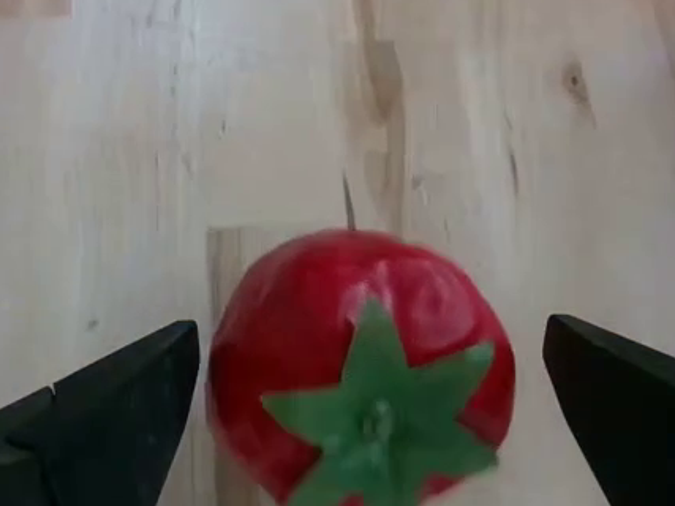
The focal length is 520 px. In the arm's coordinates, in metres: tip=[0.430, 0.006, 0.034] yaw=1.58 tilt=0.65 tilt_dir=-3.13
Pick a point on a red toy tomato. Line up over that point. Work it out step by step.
Red toy tomato: at (361, 370)
Spot straight below the gripper: (385, 344)
Offset right in the image ≈ -0.006 m
Offset up in the image ≈ -0.007 m
Image right, in the arm's axes = (cos(yaw), sin(yaw)) = (cos(1.58), sin(1.58)) = (-0.009, 1.000)
Image up, in the arm's axes = (-sin(yaw), cos(yaw)) = (-1.000, -0.009)
Move = offset right × image right + offset up × image up = -0.006 × (-0.009, 1.000) + (-0.007) × (-1.000, -0.009) = (0.007, -0.006) m
New position = tip + move = (0.430, 0.006) + (0.007, -0.006) = (0.437, 0.000) m
Length of the move = √(0.007² + (-0.006)²) = 0.009 m
Lined up already (within 0.02 m)? 0.009 < 0.02, so yes
